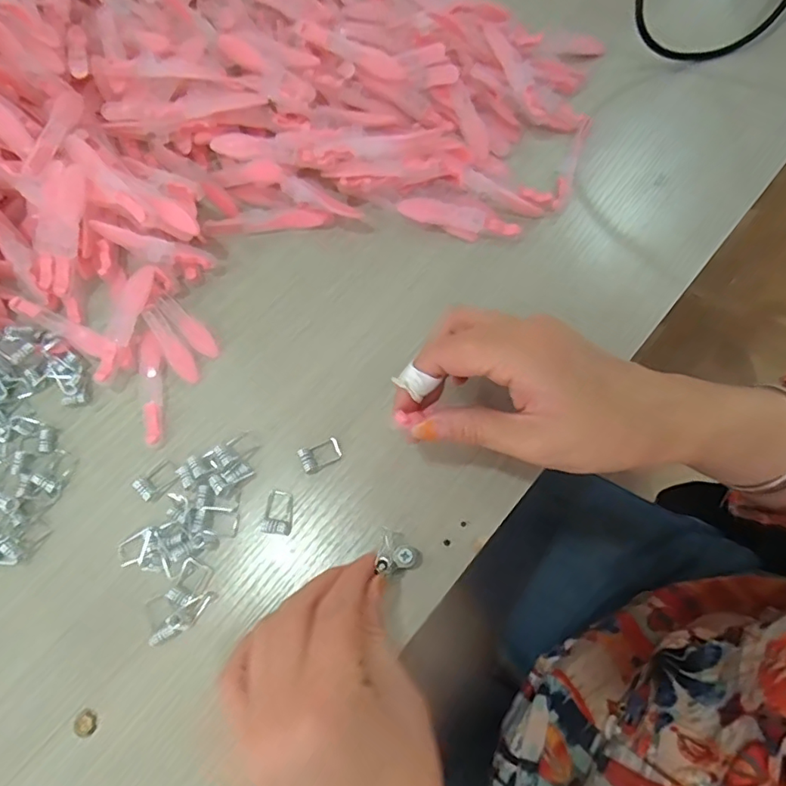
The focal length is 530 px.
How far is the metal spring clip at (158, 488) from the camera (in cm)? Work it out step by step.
Edge pixels: (138, 495), (177, 468)
Real size ≈ 2.7 cm
Size in pixels = √((177 - 138)² + (495 - 468)²) = 47 px
Depth = focal length × real size / size in pixels = 530 × 2.7 / 47 = 30.4 cm
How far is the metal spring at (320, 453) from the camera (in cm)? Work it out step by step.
Edge pixels: (300, 464), (341, 448)
Real size ≈ 2.5 cm
Size in pixels = √((341 - 300)² + (464 - 448)²) = 44 px
Depth = focal length × real size / size in pixels = 530 × 2.5 / 44 = 30.1 cm
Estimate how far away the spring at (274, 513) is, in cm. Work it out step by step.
Edge pixels: (277, 489), (277, 535)
Real size ≈ 2.5 cm
Size in pixels = 535 - 489 = 46 px
Depth = focal length × real size / size in pixels = 530 × 2.5 / 46 = 28.8 cm
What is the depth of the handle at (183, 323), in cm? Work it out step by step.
Edge pixels: (164, 297), (216, 357)
Real size ≈ 4.9 cm
Size in pixels = √((216 - 164)² + (357 - 297)²) = 79 px
Depth = focal length × real size / size in pixels = 530 × 4.9 / 79 = 32.9 cm
